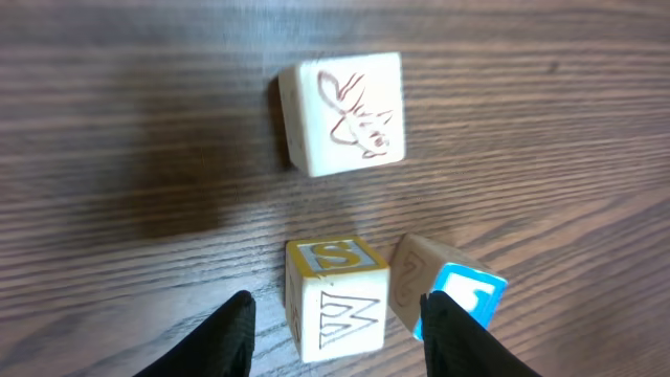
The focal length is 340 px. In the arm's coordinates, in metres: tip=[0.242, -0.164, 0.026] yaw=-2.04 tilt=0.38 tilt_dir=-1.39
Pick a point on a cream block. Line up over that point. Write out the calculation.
Cream block: pixel (335, 298)
Spot straight below the gripper: (326, 298)
Error right in the image ≈ 0.004 m
Error up in the image ≈ 0.000 m
Image right, in the arm's axes = (cos(yaw), sin(yaw)) = (cos(-2.04), sin(-2.04)) = (-0.452, -0.892)
Image up, in the arm's axes = (-sin(yaw), cos(yaw)) = (0.892, -0.452)
Move = error right × image right + error up × image up = 0.004 × (-0.452, -0.892) + 0.000 × (0.892, -0.452) = (-0.002, -0.004) m
New position = tip + move = (0.242, -0.164) + (-0.002, -0.004) = (0.240, -0.168) m
Length of the move = √((-0.002)² + (-0.004)²) = 0.004 m
Lined up already (within 0.02 m)? 0.004 < 0.02, so yes
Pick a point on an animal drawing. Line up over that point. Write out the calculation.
Animal drawing: pixel (343, 113)
Spot straight below the gripper: (326, 298)
Error right in the image ≈ 0.006 m
Error up in the image ≈ 0.053 m
Image right, in the arm's axes = (cos(yaw), sin(yaw)) = (cos(-2.04), sin(-2.04)) = (-0.452, -0.892)
Image up, in the arm's axes = (-sin(yaw), cos(yaw)) = (0.892, -0.452)
Move = error right × image right + error up × image up = 0.006 × (-0.452, -0.892) + 0.053 × (0.892, -0.452) = (0.045, -0.029) m
New position = tip + move = (0.242, -0.164) + (0.045, -0.029) = (0.287, -0.193) m
Length of the move = √(0.045² + (-0.029)²) = 0.054 m
Lined up already (within 0.02 m)? 0.054 ≥ 0.02, so no
